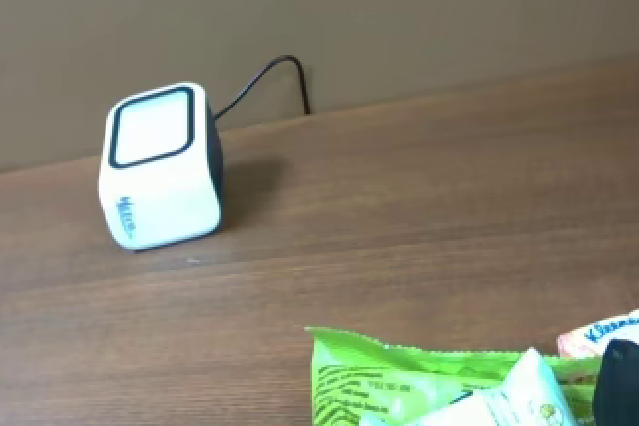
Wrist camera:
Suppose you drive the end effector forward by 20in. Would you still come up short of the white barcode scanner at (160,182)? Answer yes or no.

no

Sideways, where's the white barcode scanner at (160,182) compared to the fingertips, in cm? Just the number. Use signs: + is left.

+9.8

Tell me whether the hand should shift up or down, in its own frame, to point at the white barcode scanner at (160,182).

down

